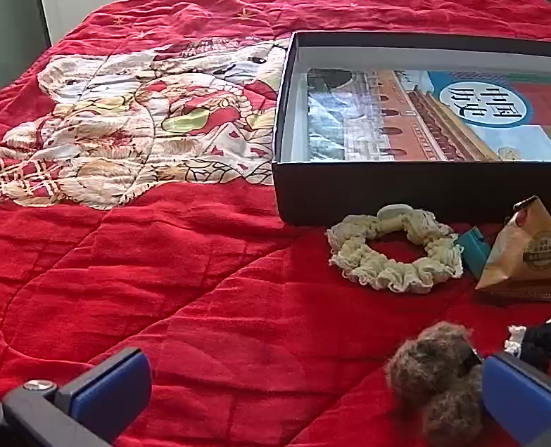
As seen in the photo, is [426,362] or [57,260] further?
[57,260]

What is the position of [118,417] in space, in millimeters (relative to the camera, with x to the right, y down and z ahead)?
(-40, 48, 121)

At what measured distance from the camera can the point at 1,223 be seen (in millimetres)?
321

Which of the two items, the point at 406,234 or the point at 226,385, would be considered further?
the point at 406,234

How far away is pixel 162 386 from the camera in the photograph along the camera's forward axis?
0.220 metres

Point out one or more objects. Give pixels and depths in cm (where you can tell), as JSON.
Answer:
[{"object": "cream scrunchie", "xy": [395, 249], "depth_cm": 27.6}, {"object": "shallow black box", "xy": [504, 196]}]

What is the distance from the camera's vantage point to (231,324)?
0.801 feet

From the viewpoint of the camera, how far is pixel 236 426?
20.3 centimetres

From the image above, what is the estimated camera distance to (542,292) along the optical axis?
0.761ft

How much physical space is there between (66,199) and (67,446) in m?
0.287

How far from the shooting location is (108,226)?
30.8 cm

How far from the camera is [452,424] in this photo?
0.528 feet

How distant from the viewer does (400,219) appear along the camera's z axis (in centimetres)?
27.7

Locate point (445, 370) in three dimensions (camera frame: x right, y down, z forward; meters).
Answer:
(0.058, 0.051, 0.170)

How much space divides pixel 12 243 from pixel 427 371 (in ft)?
0.858

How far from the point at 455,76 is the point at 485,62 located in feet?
0.118

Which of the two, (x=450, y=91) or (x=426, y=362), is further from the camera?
(x=450, y=91)

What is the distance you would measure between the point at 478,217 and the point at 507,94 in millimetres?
174
